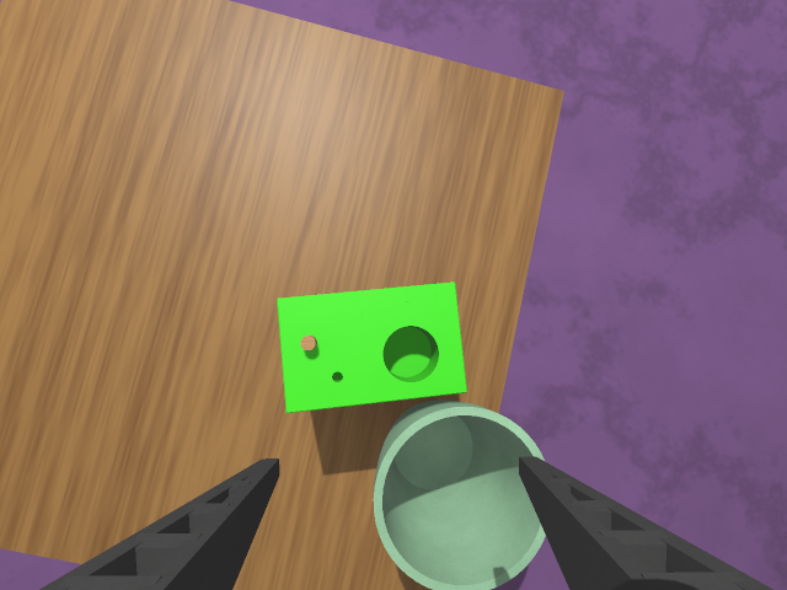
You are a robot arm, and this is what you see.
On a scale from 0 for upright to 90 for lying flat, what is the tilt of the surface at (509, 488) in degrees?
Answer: 7 degrees.
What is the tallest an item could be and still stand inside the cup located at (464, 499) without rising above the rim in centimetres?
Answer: 8.6 cm.
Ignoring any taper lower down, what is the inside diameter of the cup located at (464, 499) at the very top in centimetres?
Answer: 7.6 cm.
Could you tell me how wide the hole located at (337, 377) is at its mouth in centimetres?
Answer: 0.5 cm.
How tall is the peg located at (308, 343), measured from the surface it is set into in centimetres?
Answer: 0.7 cm.
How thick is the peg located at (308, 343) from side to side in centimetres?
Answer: 0.7 cm.
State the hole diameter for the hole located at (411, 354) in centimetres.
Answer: 2.8 cm.
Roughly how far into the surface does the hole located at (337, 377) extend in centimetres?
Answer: 0.8 cm.
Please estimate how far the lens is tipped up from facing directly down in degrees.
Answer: 6 degrees.
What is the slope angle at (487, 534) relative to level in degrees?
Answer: 83 degrees.
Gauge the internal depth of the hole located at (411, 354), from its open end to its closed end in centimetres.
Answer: 2.3 cm.
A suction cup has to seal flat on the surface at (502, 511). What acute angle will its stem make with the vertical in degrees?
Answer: 83 degrees.
